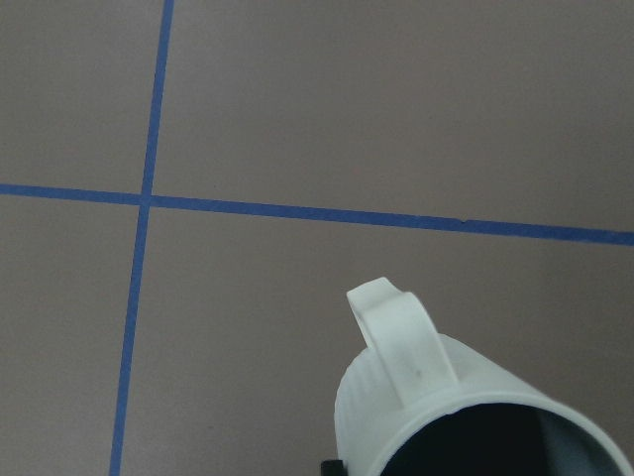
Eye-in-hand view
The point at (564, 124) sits 333 millimeters from the camera.
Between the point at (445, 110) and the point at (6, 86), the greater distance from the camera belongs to the point at (6, 86).
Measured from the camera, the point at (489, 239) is 339 millimeters away.
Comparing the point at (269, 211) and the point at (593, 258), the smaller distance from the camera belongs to the point at (593, 258).
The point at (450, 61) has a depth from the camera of 354 millimeters.
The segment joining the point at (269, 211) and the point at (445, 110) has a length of 158 millimeters.
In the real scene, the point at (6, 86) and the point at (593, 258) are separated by 534 millimeters, point to point.
